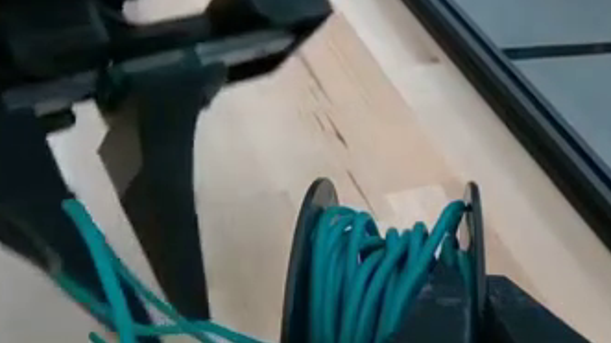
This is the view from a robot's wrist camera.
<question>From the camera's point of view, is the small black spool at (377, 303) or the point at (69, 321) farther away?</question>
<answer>The point at (69, 321).</answer>
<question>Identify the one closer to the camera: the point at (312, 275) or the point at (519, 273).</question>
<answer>The point at (312, 275).</answer>
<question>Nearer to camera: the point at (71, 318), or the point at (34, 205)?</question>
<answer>The point at (34, 205).</answer>
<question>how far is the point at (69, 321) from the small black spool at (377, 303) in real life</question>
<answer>Approximately 6 inches.</answer>
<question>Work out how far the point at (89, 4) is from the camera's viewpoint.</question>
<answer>Approximately 7 inches.</answer>
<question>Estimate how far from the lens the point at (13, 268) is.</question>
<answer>Approximately 10 inches.</answer>
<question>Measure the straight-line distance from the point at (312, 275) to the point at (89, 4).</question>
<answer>Approximately 4 inches.</answer>
